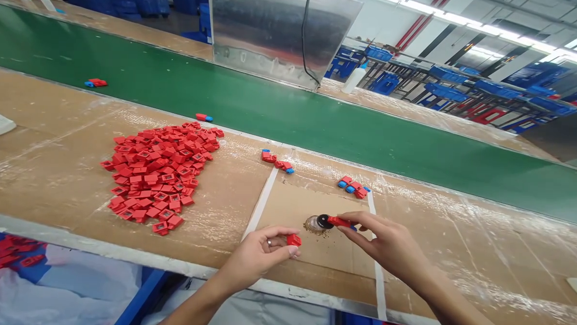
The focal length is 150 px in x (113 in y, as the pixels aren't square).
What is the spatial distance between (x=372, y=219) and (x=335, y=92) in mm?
1012

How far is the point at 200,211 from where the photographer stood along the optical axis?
11.10 inches

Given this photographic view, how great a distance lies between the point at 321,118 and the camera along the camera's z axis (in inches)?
28.23

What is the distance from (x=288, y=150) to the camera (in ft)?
1.564

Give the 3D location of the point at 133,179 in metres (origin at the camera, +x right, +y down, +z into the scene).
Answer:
(-0.281, 0.039, 0.250)

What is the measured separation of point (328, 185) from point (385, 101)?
1.084 metres

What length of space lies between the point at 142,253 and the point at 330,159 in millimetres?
505

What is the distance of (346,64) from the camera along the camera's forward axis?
400.3 centimetres

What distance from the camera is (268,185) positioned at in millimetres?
362

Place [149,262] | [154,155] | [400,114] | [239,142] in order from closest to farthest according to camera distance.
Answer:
[149,262] → [154,155] → [239,142] → [400,114]

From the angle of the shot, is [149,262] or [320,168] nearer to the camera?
[149,262]

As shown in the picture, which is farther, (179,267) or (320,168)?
(320,168)

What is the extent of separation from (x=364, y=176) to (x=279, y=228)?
35.3cm

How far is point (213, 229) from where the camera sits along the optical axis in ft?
0.873

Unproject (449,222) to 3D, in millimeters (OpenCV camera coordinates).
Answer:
(442, 219, 466)

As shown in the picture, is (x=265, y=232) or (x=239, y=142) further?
(x=239, y=142)

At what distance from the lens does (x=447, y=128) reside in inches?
42.17

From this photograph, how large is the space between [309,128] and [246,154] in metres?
0.336

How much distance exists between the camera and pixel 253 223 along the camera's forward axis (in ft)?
0.963

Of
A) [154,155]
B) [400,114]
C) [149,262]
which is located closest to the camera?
[149,262]

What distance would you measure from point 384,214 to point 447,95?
408.3 centimetres

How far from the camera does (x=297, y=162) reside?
0.448 m

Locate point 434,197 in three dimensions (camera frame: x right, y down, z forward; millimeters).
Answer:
(452, 144, 528)
